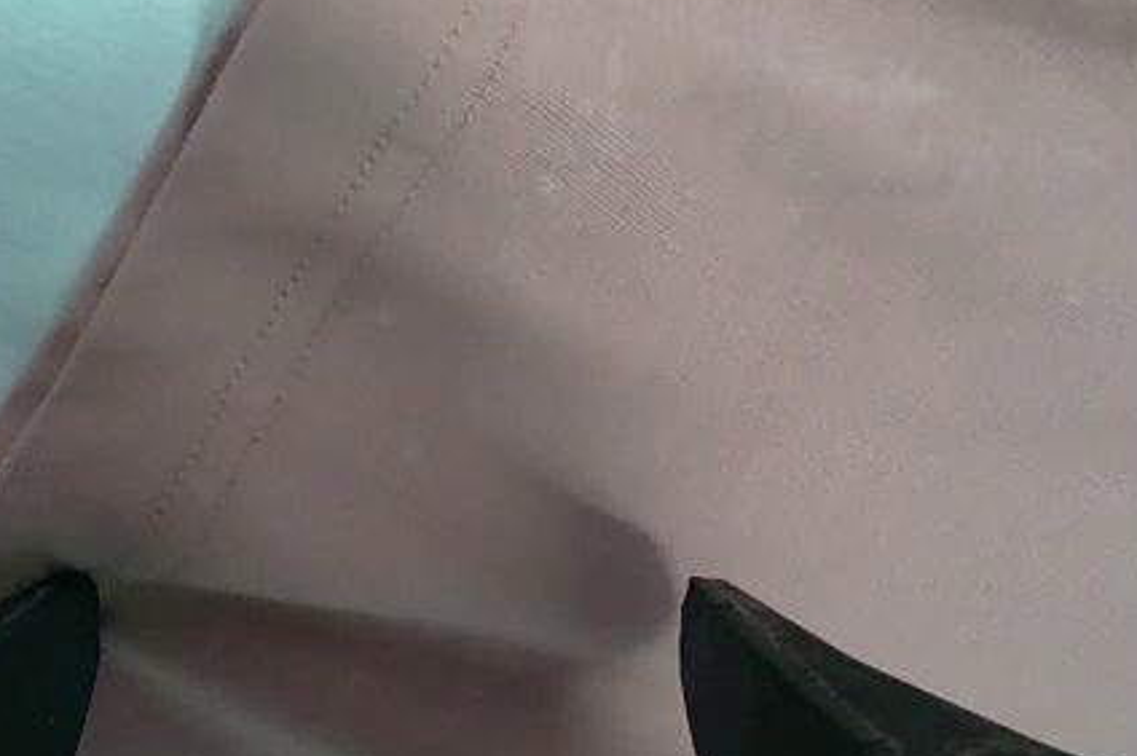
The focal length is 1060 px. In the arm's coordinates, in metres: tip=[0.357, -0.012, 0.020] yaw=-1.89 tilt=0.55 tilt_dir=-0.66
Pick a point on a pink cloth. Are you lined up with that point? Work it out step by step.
Pink cloth: at (789, 210)
Spot straight below the gripper: (373, 574)
Offset right in the image ≈ 0.059 m
Offset up in the image ≈ 0.052 m
Image right, in the arm's axes = (cos(yaw), sin(yaw)) = (cos(-1.89), sin(-1.89)) = (-0.314, -0.949)
Image up, in the arm's axes = (-sin(yaw), cos(yaw)) = (0.949, -0.314)
Move = offset right × image right + offset up × image up = 0.059 × (-0.314, -0.949) + 0.052 × (0.949, -0.314) = (0.031, -0.072) m
Goal = tip + move = (0.357, -0.012) + (0.031, -0.072) = (0.388, -0.084) m
Distance to move = √(0.031² + (-0.072)²) = 0.078 m
Lined up (within 0.02 m)? 0.078 ≥ 0.02, so no
